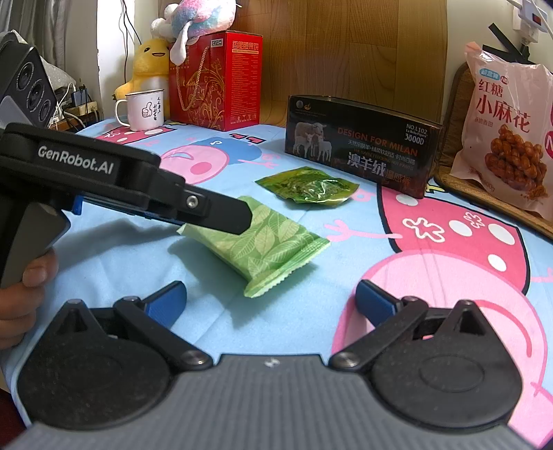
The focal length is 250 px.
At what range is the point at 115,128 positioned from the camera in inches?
20.09

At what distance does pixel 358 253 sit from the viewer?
18.1 centimetres

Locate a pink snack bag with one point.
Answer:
[508, 128]

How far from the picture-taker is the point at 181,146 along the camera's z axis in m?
0.378

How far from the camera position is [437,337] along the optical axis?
0.056 meters

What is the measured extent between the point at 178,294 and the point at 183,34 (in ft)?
1.603

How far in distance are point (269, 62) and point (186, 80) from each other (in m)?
0.181

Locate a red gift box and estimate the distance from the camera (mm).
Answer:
(214, 80), 425 mm

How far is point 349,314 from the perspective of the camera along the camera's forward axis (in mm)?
137

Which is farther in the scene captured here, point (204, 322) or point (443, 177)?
point (443, 177)

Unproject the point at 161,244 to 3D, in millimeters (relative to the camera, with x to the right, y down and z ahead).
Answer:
(-84, 17, 186)

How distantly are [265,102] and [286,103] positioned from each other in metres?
0.049

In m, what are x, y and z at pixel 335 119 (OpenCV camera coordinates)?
(0.079, -0.125, 0.291)

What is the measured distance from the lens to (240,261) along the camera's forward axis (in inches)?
5.67

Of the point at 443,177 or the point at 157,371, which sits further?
the point at 443,177

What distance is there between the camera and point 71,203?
110mm

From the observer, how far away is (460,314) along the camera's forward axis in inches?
2.64

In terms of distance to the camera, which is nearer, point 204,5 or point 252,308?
point 252,308

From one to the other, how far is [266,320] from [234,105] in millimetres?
427
